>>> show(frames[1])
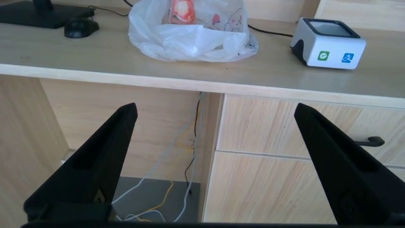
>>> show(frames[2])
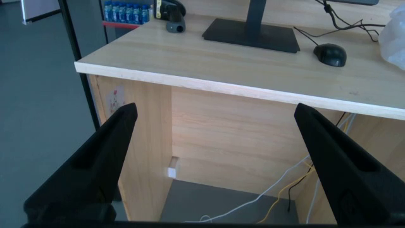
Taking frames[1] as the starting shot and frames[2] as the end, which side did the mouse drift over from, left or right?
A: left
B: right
A
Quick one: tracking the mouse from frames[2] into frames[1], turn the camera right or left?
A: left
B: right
A
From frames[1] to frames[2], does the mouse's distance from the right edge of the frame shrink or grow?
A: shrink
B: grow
A
